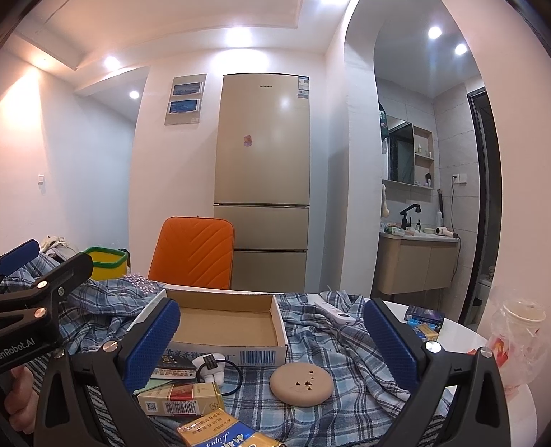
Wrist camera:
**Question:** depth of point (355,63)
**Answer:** Its depth is about 1.18 m.

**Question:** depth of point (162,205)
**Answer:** Its depth is about 1.62 m.

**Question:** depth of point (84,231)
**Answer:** Its depth is about 2.12 m.

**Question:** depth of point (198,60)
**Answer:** Its depth is about 1.52 m.

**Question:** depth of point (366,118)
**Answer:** Its depth is about 1.22 m.

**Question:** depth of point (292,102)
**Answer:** Its depth is about 1.12 m.

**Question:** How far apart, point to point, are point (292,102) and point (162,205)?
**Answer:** Somewhere around 1.25 m.

